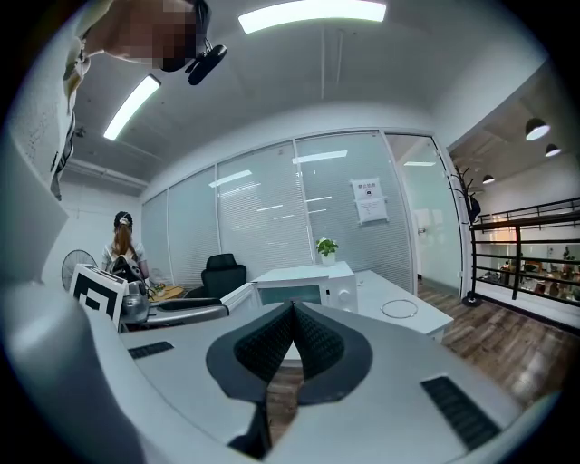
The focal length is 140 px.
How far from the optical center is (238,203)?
1.649 m

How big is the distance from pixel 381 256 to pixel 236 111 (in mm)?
2987

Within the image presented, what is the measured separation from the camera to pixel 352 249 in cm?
140.2

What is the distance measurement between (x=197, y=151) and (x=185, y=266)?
1.888 meters

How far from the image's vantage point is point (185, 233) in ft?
5.868

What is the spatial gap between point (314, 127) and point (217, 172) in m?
1.483

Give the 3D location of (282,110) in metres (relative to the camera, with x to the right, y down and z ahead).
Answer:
(-0.142, -1.804, 1.630)

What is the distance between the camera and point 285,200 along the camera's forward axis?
1.550 metres

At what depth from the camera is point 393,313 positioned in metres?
0.523

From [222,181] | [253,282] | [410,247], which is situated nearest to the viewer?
[253,282]

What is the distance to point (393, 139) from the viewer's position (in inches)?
55.20

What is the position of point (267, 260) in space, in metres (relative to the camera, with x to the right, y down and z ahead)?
(-0.278, 0.334, 1.549)

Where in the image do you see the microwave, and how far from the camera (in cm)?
(307, 284), 54.7 cm

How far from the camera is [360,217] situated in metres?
1.402

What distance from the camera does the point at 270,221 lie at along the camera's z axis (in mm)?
1567

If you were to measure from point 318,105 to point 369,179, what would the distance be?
134.4cm

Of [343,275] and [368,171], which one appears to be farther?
[368,171]
